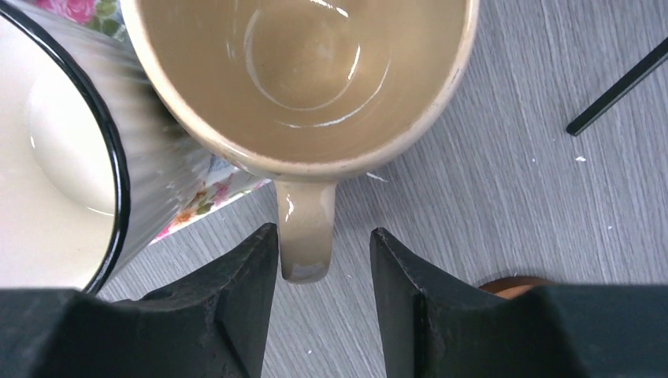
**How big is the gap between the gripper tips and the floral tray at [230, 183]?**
5.6 centimetres.

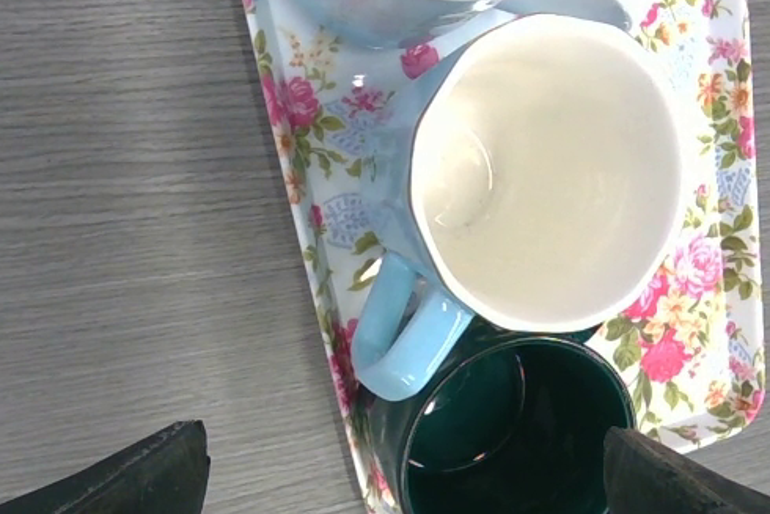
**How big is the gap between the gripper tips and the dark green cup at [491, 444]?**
17.2 centimetres.

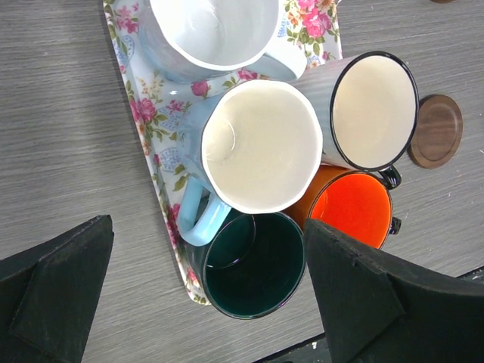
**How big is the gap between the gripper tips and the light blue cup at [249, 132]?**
14.0 centimetres.

